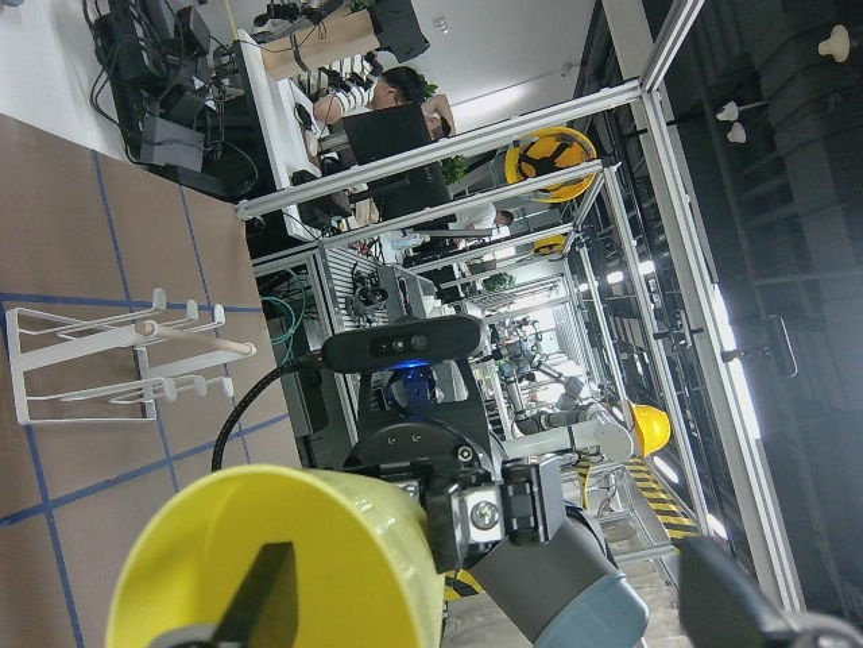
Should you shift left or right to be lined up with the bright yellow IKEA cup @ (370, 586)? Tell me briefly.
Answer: My answer: left.
